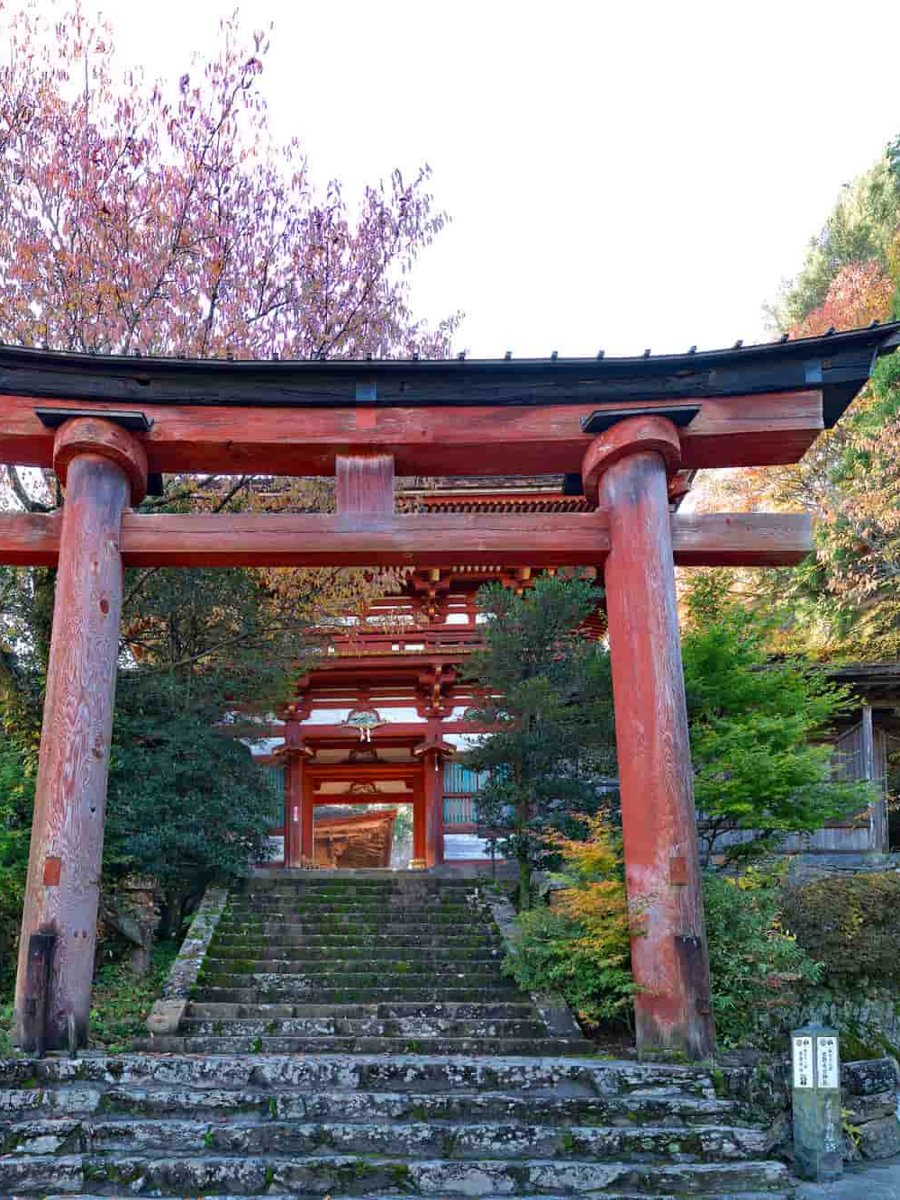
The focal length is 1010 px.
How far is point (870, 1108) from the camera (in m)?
7.016
